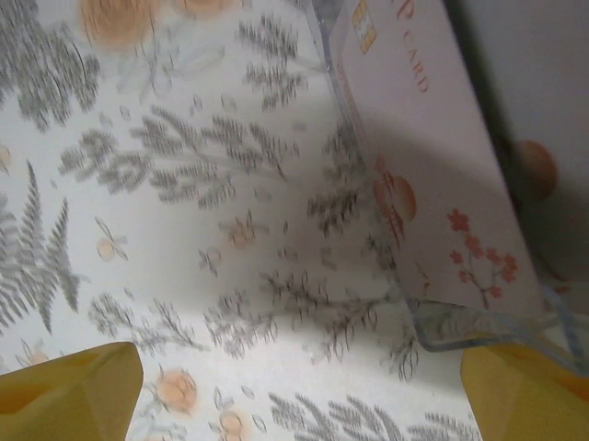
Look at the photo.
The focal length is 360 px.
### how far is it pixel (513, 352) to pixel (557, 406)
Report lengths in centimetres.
1.8 cm

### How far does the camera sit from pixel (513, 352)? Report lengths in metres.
0.080 m

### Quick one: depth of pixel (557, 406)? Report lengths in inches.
2.4 in

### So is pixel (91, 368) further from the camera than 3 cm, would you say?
yep

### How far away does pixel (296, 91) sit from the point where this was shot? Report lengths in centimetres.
12.6 cm

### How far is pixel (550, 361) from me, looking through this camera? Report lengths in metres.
0.075 m

